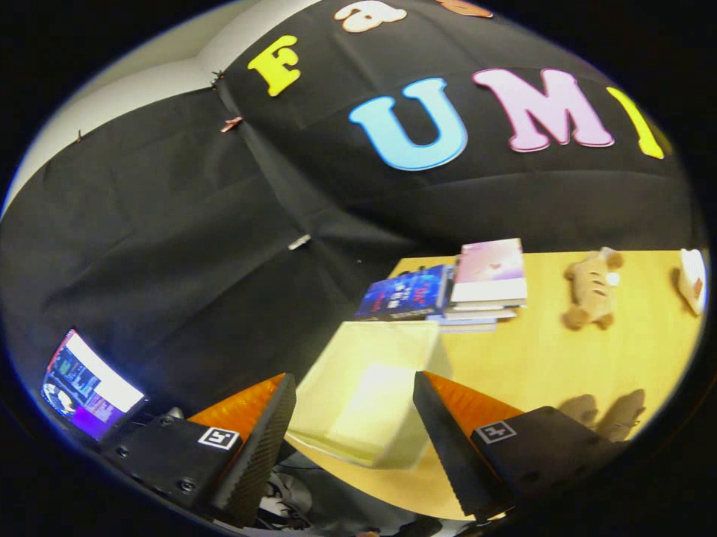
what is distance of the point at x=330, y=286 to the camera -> 47.4 inches.
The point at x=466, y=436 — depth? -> 2.6 inches.
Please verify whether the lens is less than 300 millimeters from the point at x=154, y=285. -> No.
